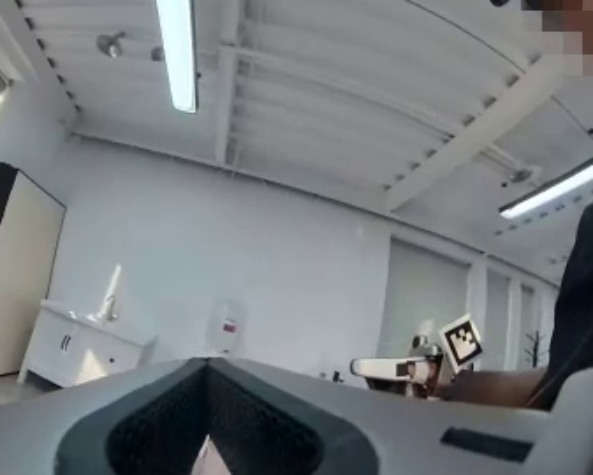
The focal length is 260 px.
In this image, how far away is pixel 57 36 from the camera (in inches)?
53.63

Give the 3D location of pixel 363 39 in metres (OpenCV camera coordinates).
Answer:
(0.521, -1.289, 1.587)

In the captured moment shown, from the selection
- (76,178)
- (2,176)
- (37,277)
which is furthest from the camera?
(76,178)

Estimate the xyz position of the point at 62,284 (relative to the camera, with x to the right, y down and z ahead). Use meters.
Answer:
(-2.443, 0.540, 2.083)

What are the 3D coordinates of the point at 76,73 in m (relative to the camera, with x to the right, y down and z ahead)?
(-2.114, -1.751, 1.807)

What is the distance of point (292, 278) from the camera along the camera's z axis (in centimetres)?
293.5

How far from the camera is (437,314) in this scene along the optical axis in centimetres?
352.7

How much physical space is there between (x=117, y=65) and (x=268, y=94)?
145.1 centimetres

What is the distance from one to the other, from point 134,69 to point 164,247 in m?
1.837

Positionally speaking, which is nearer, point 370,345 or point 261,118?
point 261,118

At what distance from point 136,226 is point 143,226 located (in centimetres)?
8.2

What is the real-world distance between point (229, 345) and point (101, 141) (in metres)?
2.958

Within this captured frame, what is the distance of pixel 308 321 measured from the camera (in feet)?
9.379

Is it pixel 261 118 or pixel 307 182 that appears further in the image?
pixel 307 182

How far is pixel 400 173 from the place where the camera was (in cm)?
294.5

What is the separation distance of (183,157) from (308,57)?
5.769ft

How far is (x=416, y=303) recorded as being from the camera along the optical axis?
344.4 centimetres

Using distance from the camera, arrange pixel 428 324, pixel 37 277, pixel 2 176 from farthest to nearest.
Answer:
1. pixel 428 324
2. pixel 37 277
3. pixel 2 176

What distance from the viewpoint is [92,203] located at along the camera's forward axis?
242.5 cm

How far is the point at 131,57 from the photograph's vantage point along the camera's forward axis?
1.722 m

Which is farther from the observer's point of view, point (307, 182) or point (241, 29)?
point (307, 182)

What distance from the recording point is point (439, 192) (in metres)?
3.129

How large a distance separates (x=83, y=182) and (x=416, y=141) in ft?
11.935
